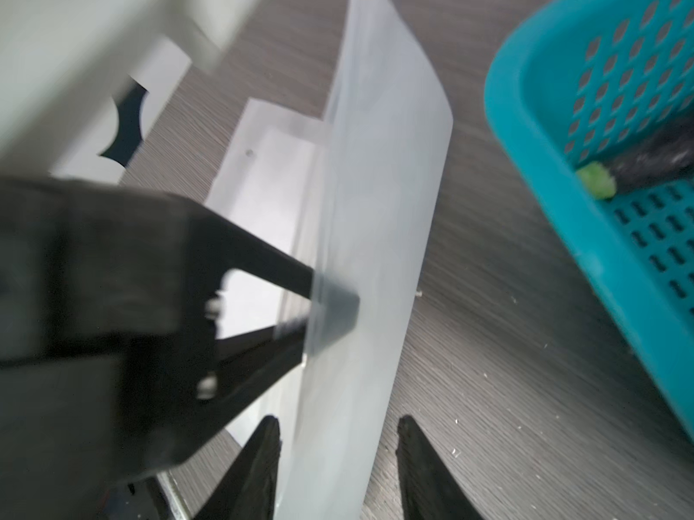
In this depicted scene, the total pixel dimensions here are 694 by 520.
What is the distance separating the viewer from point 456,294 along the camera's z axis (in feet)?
0.672

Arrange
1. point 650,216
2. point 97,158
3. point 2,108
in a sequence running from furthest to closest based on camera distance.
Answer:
1. point 97,158
2. point 650,216
3. point 2,108

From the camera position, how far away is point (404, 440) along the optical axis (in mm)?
80

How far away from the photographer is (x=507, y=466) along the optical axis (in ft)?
0.571

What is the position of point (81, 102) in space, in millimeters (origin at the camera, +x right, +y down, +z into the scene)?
(-56, -31, 62)

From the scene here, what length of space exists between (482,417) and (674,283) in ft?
0.418

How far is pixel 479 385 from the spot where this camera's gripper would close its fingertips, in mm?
129

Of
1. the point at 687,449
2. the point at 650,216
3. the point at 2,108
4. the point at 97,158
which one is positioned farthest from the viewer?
the point at 97,158

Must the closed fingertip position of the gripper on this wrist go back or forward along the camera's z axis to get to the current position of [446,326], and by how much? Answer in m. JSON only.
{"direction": "forward", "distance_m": 0.108}

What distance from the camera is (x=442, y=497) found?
6.0 cm

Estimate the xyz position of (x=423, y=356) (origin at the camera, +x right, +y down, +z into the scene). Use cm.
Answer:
(5.4, 6.3, 20.5)

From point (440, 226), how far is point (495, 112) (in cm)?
11.0

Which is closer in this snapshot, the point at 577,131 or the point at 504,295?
the point at 577,131

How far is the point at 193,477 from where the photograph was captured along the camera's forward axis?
9.93 inches

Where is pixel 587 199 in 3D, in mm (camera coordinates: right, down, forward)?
(79, -18, 96)

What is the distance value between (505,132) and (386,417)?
179 mm

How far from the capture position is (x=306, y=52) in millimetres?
308

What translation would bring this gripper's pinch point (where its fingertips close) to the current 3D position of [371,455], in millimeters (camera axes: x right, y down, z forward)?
(17, 73, 104)

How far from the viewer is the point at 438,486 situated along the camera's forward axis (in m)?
0.063

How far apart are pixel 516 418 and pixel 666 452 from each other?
0.220 feet

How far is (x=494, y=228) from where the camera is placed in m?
0.204

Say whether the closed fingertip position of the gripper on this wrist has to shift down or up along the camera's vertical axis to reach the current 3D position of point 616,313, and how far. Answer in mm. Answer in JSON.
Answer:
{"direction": "up", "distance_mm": 36}

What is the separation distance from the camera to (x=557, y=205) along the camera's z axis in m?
0.100

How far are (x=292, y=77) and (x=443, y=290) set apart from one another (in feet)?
0.838

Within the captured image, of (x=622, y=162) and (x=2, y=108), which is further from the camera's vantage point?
(x=622, y=162)

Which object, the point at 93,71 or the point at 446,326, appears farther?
the point at 446,326

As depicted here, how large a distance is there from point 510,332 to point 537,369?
0.024 metres
